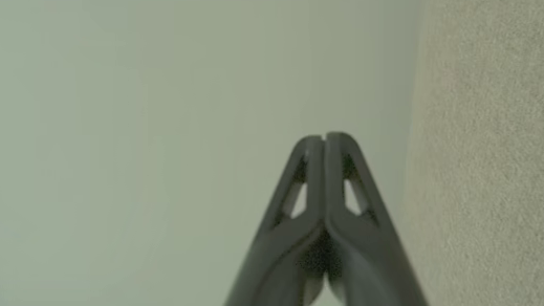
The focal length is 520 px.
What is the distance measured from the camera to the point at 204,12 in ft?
2.486

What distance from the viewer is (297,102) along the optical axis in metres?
0.853

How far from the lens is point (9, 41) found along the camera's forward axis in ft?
2.547

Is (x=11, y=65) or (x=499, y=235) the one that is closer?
(x=499, y=235)

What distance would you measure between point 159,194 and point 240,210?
15.0 centimetres

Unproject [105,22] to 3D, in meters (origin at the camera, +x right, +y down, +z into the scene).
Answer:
(-0.243, -0.192, 0.765)

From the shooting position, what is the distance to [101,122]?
86.6cm

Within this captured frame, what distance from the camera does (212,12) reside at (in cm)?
75.8

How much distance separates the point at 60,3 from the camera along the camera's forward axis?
0.745 metres

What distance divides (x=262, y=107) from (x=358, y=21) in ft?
0.696

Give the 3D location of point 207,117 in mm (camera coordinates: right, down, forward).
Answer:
(-105, -59, 867)

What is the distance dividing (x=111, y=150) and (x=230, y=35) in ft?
0.970

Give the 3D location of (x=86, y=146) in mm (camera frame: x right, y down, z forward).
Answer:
(-308, -13, 893)

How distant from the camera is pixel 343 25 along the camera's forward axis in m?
0.773

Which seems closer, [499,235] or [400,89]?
[499,235]

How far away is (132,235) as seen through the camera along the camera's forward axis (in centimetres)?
101.8

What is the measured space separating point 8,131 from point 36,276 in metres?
0.346

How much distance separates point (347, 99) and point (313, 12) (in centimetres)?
16.4

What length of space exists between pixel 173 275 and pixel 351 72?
1.845ft

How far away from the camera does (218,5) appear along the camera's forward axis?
0.752 m
